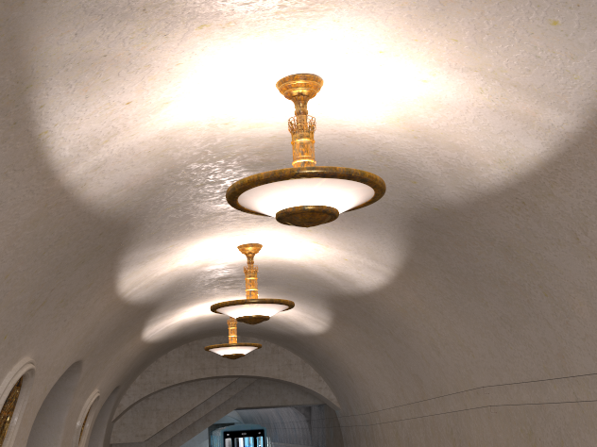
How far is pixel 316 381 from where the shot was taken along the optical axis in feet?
63.4

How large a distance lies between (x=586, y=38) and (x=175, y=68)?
2.24 m

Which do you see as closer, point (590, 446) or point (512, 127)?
point (512, 127)

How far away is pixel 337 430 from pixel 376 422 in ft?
16.5

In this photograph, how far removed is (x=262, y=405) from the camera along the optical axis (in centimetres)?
2144

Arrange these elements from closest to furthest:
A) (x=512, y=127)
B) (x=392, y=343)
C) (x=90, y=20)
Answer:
(x=90, y=20) < (x=512, y=127) < (x=392, y=343)

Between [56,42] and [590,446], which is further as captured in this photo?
[590,446]

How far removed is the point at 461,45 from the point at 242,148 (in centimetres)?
227

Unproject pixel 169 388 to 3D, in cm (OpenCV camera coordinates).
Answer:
(-305, 389, 1962)

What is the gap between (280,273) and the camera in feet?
38.8

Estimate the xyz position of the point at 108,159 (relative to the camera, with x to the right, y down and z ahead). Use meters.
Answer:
(-1.28, -0.43, 5.71)

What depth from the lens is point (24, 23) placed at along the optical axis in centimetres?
365

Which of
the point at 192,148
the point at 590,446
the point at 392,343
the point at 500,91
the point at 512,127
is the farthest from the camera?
the point at 392,343

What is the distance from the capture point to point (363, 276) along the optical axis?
416 inches

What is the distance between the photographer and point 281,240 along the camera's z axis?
9848 millimetres

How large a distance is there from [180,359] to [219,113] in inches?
552

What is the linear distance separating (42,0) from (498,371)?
700 cm

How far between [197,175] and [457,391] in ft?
17.9

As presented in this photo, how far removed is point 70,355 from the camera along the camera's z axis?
1017 cm

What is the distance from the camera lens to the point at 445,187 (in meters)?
6.90

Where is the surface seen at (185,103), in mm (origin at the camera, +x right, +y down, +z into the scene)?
(-718, -763, 5399)

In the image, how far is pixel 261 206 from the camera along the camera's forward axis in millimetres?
5217

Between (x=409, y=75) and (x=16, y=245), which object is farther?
(x=16, y=245)
